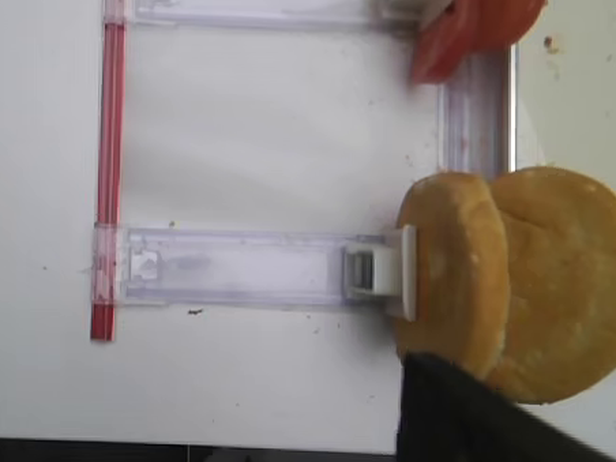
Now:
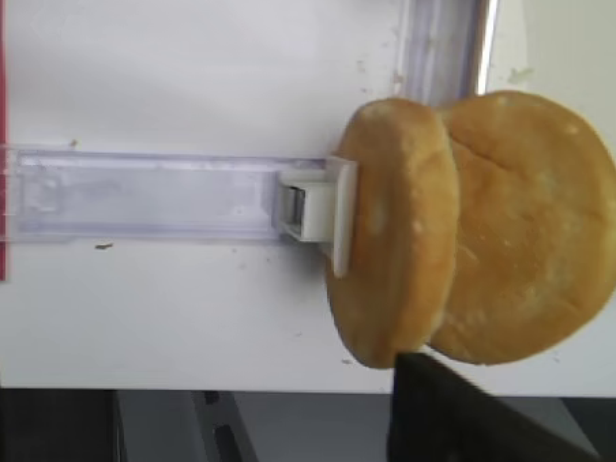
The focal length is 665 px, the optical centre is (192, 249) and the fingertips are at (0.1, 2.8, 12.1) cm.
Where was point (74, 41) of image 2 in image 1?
[175, 142]
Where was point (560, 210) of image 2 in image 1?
[593, 254]
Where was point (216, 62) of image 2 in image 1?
[289, 156]
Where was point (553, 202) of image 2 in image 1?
[585, 248]
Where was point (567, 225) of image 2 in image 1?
[601, 265]
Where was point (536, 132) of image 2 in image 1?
[562, 194]
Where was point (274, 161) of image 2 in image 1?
[341, 237]
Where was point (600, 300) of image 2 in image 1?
out of view
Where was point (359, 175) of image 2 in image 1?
[417, 236]
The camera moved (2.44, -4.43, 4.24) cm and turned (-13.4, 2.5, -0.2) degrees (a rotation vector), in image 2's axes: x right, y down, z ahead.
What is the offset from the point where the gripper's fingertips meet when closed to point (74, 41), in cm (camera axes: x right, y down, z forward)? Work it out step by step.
Match in image 1: (175, 142)
Lens distortion: small
Without the rotation = (175, 142) rotated by (13.4, -2.5, 0.2) degrees = (144, -28)
Disparity in x = 144 - 74 = 70 px
Pixels from centre = 144 - 192 = -48 px
Depth = (focal length * move right - pixels from centre * move ahead) / disparity = (665 * 2.44 - (-48) * 4.24) / 70 = (1622.6 - (-203.52)) / 70 = 1826.12 / 70 = 26.1 cm
Right of the camera = (x - centre x) * depth / focal length = (74 - 192) * 26.1 / 665 = -4.6 cm
Down from the camera = (y - centre y) * depth / focal length = (41 - 249) * 26.1 / 665 = -8.2 cm
From the fingertips = (right, down, depth) - fingertips = (-4.6, -8.2, 26.1) - (0.1, 2.8, 12.1) = (-4.7, -11.0, 14.0) cm
Between the fingers? no
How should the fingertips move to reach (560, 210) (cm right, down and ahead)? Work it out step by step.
Match in image 1: (593, 254)
Lens distortion: small
Without the rotation = (593, 254) rotated by (13.4, -2.5, 0.2) degrees = (564, 99)
Disparity in y = 99 - 210 = -111 px
Pixels from centre = 99 - 249 = -150 px
Depth = (focal length * move down - pixels from centre * move ahead) / disparity = (665 * (-4.43) - (-150) * 4.24) / (-111) = (-2945.95 - (-636)) / (-111) = -2309.95 / (-111) = 20.8 cm
Right of the camera = (x - centre x) * depth / focal length = (560 - 192) * 20.8 / 665 = 11.5 cm
Down from the camera = (y - centre y) * depth / focal length = (210 - 249) * 20.8 / 665 = -1.2 cm
From the fingertips = (right, down, depth) - fingertips = (11.5, -1.2, 20.8) - (0.1, 2.8, 12.1) = (11.4, -4.0, 8.7) cm
Between the fingers? no
